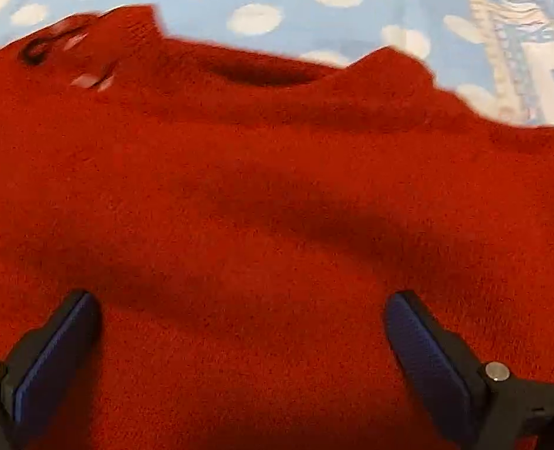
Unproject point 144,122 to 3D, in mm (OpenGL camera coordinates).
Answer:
(-56, 43, -141)

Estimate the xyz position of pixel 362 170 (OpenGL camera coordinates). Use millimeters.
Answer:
(31, 19, -128)

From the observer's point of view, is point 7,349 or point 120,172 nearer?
point 7,349

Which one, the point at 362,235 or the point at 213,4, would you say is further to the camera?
the point at 213,4

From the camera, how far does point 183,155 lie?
0.439ft

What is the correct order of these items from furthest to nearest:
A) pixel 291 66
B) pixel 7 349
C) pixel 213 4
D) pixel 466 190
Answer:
pixel 213 4, pixel 291 66, pixel 466 190, pixel 7 349

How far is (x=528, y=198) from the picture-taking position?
0.127 m

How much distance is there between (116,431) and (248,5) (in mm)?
222

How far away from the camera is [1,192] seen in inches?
4.70

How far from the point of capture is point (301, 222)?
120mm

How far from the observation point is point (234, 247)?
116 mm

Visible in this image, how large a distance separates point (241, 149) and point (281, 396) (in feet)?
0.293

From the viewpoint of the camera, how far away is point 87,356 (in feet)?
0.319

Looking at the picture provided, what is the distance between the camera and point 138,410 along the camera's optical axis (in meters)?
0.092

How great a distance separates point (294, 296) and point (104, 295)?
6.2cm

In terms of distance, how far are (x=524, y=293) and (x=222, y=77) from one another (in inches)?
5.91

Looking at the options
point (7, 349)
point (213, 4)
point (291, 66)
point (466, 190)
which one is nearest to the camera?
point (7, 349)

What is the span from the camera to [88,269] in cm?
11.0

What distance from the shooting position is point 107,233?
0.374 ft

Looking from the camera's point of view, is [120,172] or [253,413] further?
[120,172]

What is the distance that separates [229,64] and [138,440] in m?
0.150

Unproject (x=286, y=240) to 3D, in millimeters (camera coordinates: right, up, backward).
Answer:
(3, -5, -118)

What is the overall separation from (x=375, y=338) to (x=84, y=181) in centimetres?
11.8
